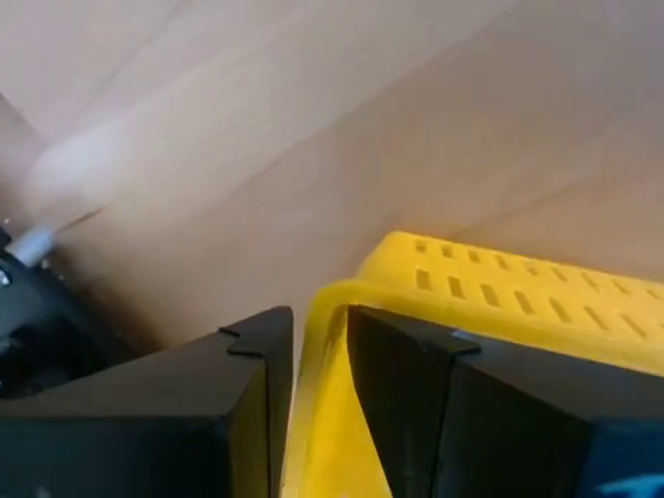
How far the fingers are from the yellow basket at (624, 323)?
Around 2.7 inches.
